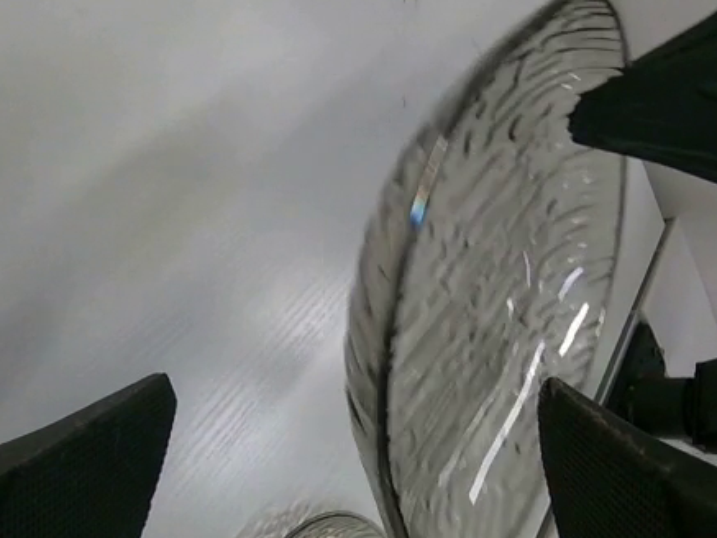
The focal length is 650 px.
3D dist the spot at (579, 125) to the spot at (703, 415): 49 cm.
the spot at (327, 276) camera range: 38 cm.
the spot at (102, 479) z-depth: 11 cm.
the spot at (504, 2) distance from lens: 58 cm.
